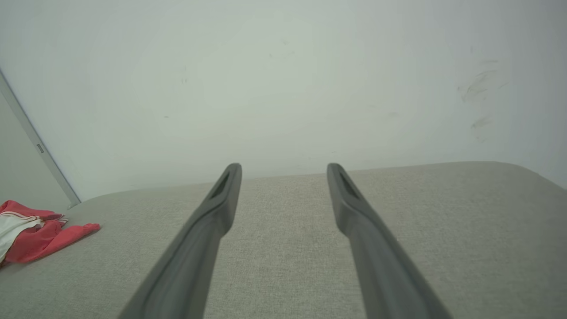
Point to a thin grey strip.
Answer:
(37, 146)

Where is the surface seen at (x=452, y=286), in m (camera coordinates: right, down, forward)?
(0.172, 0.131, 0.209)

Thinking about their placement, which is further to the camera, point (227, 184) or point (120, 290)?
point (120, 290)

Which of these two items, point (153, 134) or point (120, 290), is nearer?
point (120, 290)

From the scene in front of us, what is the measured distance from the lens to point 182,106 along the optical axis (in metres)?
0.640

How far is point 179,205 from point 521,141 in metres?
0.843

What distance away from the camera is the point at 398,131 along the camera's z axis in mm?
564

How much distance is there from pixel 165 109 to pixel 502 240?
0.780m

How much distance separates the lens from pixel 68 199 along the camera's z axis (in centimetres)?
87.8

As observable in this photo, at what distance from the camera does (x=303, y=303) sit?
222mm

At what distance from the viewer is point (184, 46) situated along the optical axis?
56.8cm

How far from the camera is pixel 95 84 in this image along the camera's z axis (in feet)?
2.160

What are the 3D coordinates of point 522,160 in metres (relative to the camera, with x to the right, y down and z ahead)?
(0.635, 0.009, 0.537)

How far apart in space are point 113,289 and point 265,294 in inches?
8.48

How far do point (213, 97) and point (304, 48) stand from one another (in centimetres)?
28.2

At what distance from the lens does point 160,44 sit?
576 millimetres

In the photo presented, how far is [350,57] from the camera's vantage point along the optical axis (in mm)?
513

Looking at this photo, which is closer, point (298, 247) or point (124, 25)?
point (298, 247)
